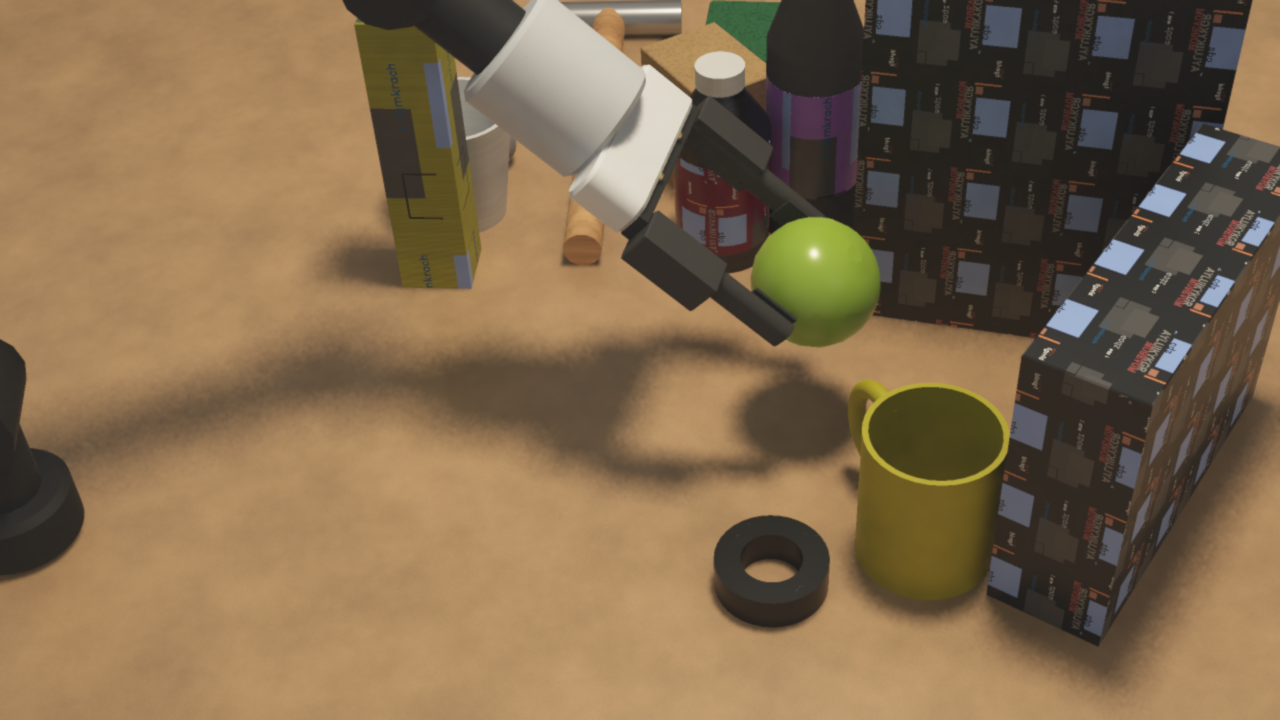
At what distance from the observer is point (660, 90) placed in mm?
855

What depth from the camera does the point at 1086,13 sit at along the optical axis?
0.83 m

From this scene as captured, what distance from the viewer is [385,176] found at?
3.223 feet

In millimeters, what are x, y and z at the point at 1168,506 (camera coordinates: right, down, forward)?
(268, 74, 827)

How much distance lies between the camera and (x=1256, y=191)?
803 mm

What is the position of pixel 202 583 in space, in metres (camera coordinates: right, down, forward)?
(-0.232, 0.118, 0.864)

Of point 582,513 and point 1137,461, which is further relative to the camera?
point 582,513

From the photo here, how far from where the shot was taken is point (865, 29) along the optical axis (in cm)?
87.0

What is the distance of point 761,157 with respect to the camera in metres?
0.88

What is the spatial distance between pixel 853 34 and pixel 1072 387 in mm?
324

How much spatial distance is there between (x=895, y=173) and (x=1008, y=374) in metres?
0.14

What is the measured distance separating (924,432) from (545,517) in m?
0.21

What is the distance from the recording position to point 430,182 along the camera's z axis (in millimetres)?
983

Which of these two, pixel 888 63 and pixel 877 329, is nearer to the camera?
pixel 888 63

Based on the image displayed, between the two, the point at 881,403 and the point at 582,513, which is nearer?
the point at 881,403

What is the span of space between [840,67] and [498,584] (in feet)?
1.20

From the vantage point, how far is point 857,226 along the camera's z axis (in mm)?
957

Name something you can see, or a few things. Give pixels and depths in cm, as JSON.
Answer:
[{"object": "mug", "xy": [923, 516], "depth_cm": 79.3}]
